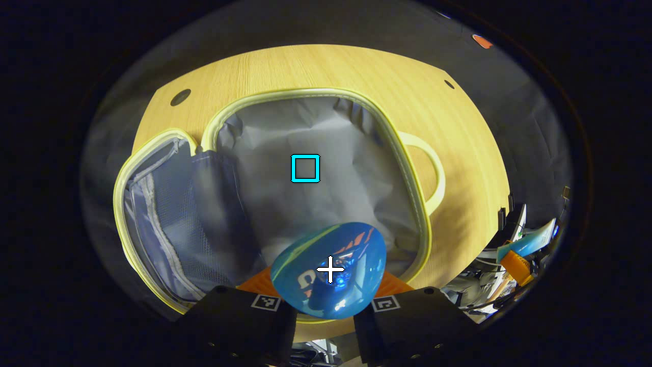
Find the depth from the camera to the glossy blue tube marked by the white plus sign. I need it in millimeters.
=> 63 millimeters
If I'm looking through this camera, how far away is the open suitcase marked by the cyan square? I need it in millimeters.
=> 215 millimeters
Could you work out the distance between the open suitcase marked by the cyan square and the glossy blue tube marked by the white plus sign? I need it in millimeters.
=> 170 millimeters
